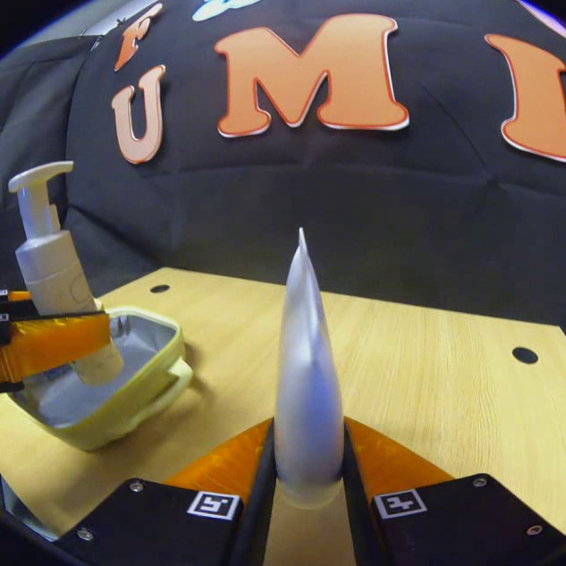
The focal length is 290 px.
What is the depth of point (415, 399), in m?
0.339
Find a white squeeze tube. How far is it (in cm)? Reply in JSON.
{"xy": [310, 409], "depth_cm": 10.3}
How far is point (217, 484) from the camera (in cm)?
8.0
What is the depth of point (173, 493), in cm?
6.5
